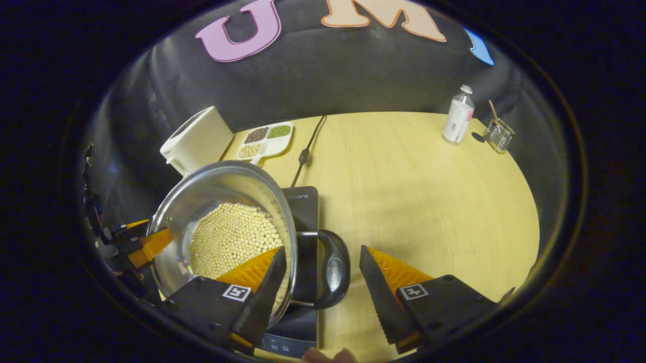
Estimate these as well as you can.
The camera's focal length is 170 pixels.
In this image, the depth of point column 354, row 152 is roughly 36cm.
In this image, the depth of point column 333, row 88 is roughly 38cm.
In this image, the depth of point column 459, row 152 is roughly 31cm.
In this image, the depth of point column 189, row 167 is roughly 29cm.
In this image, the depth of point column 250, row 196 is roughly 21cm.
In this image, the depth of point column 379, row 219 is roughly 26cm.
